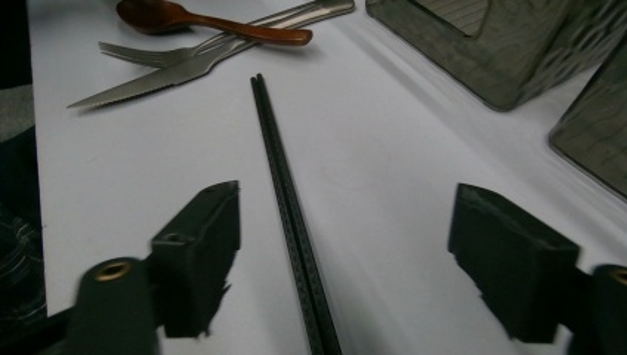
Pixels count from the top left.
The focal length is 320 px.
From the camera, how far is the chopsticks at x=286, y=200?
0.170 metres

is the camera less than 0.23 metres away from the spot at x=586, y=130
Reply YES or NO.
YES

